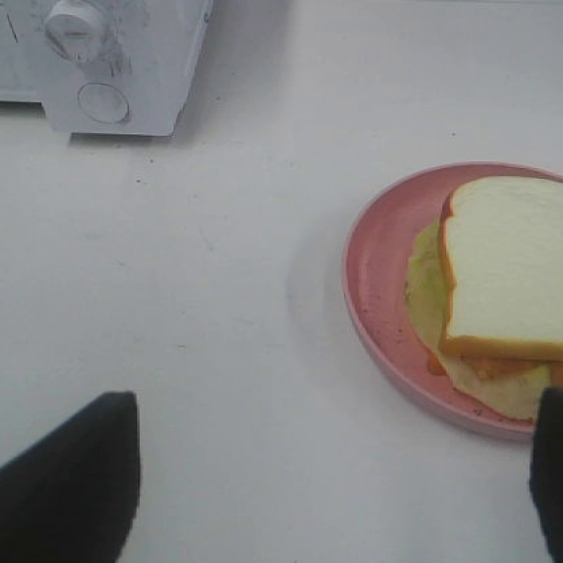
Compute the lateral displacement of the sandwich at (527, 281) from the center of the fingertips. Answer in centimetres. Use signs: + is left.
-11

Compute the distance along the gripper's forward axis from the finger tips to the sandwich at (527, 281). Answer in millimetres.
254

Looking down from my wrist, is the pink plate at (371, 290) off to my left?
no

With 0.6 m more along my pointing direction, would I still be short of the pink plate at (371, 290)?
no

